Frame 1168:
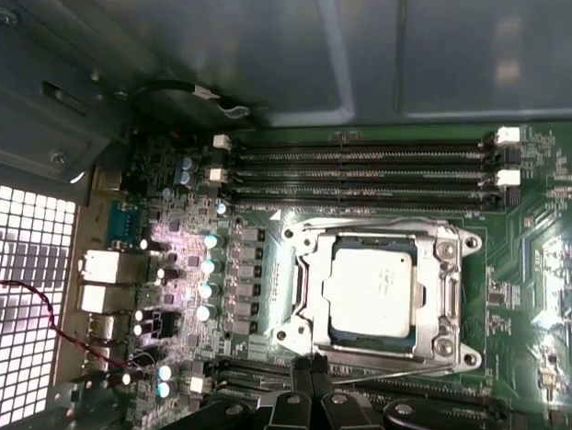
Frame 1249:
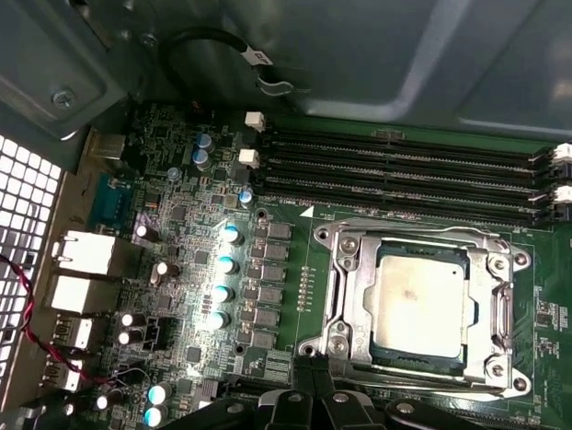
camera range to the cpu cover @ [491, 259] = 17 centimeters
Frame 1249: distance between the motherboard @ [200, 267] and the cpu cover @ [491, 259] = 14 centimeters
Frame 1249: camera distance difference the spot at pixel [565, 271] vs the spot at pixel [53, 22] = 6 centimeters
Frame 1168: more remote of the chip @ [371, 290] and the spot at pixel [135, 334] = The spot at pixel [135, 334]
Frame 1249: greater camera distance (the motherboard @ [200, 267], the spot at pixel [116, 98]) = The motherboard @ [200, 267]
